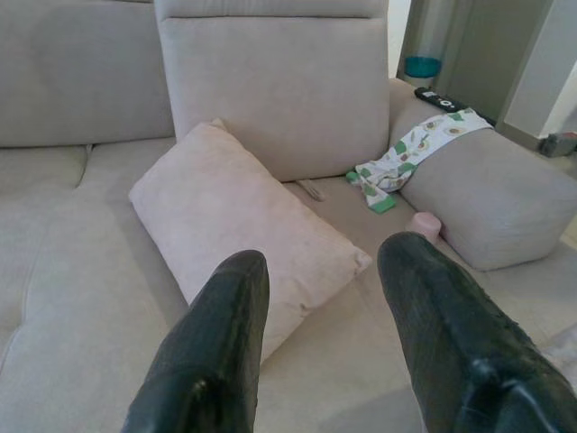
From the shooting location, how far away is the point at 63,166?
3.187ft

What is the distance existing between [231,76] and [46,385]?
0.690 meters

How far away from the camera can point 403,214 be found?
890 millimetres

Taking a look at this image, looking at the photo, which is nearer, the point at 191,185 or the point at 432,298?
the point at 432,298

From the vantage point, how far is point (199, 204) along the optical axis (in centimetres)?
64.0

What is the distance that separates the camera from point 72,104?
102.0 cm

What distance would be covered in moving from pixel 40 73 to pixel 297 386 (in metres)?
1.042

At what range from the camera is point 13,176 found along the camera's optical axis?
91.8 centimetres

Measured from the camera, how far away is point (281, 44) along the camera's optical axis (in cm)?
85.6

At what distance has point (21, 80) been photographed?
3.155 feet

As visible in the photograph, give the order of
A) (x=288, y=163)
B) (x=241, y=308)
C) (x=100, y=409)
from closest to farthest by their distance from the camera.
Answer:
(x=241, y=308) < (x=100, y=409) < (x=288, y=163)

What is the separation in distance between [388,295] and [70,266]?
716 millimetres

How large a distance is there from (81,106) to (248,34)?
0.552 meters

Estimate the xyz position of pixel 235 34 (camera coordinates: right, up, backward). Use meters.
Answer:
(-0.122, 0.427, -0.821)

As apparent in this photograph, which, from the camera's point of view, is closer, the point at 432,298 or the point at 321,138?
the point at 432,298

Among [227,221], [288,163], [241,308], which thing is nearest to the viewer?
[241,308]

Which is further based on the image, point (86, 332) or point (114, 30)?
point (114, 30)

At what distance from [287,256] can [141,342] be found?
0.869ft

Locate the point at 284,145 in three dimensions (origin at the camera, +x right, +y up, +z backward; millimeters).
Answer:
(-11, 190, -915)

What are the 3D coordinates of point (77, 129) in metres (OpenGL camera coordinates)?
(-0.621, 0.269, -1.049)

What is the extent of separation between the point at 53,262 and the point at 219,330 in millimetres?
747

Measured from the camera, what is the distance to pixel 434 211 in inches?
33.82

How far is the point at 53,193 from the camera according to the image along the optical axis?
86.9 centimetres
